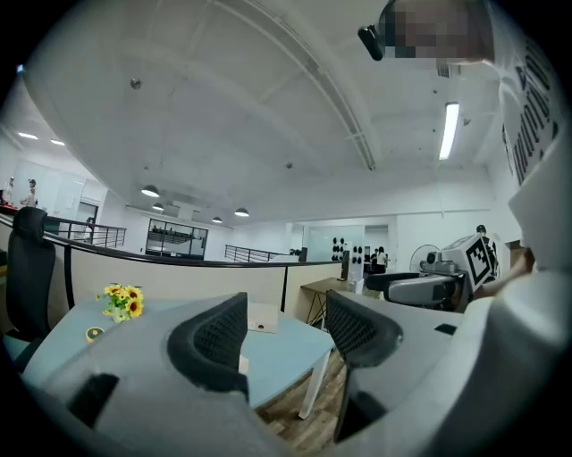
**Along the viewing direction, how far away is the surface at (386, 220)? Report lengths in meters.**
The surface at (386, 220) sits about 4.039 meters away.

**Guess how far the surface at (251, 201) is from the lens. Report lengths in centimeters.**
Approximately 625.4 centimeters.

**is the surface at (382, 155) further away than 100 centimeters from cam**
yep

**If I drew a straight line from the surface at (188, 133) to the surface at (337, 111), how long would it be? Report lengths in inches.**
About 132.9 inches apart.

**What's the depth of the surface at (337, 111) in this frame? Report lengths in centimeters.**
168.4 centimeters from the camera.

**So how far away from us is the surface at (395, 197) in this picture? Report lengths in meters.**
I'd say 2.599 meters.

